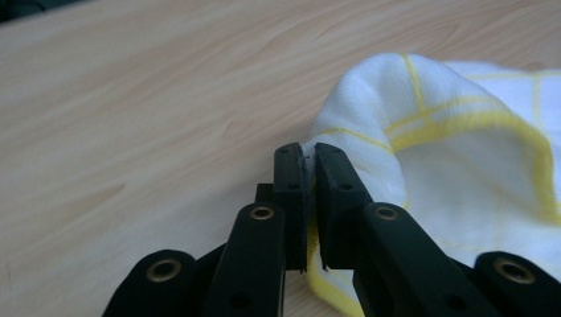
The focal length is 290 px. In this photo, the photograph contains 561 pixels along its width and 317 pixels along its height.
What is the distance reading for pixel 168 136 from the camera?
18.2 cm

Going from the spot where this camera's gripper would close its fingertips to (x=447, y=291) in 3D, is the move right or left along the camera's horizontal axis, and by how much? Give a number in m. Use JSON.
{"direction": "right", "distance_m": 0.019}

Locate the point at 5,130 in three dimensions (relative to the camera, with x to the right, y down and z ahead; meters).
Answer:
(-0.178, -0.019, 0.185)

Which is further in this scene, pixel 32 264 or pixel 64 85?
pixel 64 85

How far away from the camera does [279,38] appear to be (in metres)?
0.227

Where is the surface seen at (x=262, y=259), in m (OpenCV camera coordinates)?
(-0.004, 0.020, 0.058)

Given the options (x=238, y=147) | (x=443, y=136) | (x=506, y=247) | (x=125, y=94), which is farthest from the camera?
(x=125, y=94)

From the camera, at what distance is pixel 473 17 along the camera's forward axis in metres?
0.238

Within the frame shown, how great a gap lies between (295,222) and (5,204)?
177mm

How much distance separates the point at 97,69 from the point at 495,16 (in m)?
0.322

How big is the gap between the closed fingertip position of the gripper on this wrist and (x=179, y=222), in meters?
0.083

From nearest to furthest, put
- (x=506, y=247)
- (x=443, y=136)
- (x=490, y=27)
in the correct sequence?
(x=506, y=247)
(x=443, y=136)
(x=490, y=27)

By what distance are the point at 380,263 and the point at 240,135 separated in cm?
13.4

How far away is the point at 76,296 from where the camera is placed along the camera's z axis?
0.136 meters

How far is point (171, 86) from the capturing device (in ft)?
0.667

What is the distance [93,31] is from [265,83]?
15.7 centimetres

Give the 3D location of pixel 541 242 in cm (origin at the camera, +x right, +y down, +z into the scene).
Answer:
(12.1, 3.9, 13.2)

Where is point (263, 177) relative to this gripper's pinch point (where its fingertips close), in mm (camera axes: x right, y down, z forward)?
(-19, 9, 55)

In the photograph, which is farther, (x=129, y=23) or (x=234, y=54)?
(x=129, y=23)

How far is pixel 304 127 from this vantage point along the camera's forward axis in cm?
18.4

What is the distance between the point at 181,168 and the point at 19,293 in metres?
0.095

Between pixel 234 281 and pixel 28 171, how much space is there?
0.185 metres

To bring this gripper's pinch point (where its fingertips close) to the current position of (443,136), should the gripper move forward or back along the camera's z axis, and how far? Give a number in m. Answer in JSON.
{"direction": "forward", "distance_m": 0.040}

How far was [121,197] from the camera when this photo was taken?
161 millimetres

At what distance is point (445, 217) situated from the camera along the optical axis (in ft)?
0.468

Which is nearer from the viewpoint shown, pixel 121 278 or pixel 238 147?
pixel 121 278

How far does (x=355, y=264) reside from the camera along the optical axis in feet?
0.259
